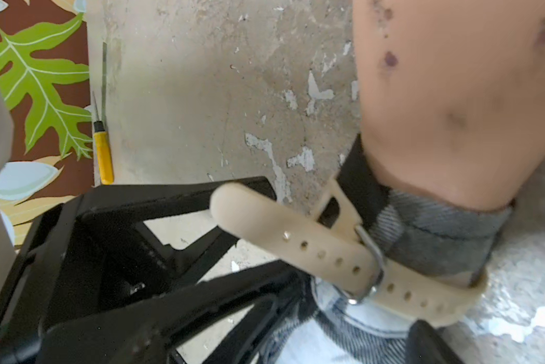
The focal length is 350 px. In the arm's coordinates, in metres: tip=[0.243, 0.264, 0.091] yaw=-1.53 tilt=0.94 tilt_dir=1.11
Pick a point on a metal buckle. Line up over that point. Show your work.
Metal buckle: pixel (365, 295)
Spot straight below the gripper: (345, 310)
Gap right in the picture ≈ 0.008 m
Gap up in the picture ≈ 0.008 m
Picture right, in the arm's axes = (cos(yaw), sin(yaw)) = (cos(-1.53), sin(-1.53)) = (0.041, -0.999)
Picture up, in the arm's axes = (-sin(yaw), cos(yaw)) = (0.999, 0.041)
Move = gap right × picture right + gap up × picture up = 0.008 × (0.041, -0.999) + 0.008 × (0.999, 0.041) = (0.008, -0.008) m
Target = tip + move = (0.243, 0.264) + (0.008, -0.008) = (0.251, 0.256) m
Length of the move = √(0.008² + (-0.008)²) = 0.011 m
Lined up to begin with (within 0.02 m)? 0.011 < 0.02, so yes
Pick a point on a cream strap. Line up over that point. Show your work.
Cream strap: pixel (327, 252)
Spot straight below the gripper: (345, 310)
Gap right in the picture ≈ 0.003 m
Gap up in the picture ≈ 0.021 m
Picture right, in the arm's axes = (cos(yaw), sin(yaw)) = (cos(-1.53), sin(-1.53)) = (0.041, -0.999)
Picture up, in the arm's axes = (-sin(yaw), cos(yaw)) = (0.999, 0.041)
Move = gap right × picture right + gap up × picture up = 0.003 × (0.041, -0.999) + 0.021 × (0.999, 0.041) = (0.021, -0.002) m
Target = tip + move = (0.243, 0.264) + (0.021, -0.002) = (0.264, 0.262) m
Length of the move = √(0.021² + (-0.002)²) = 0.021 m
Lined up to begin with (within 0.02 m)? 0.021 ≥ 0.02, so no
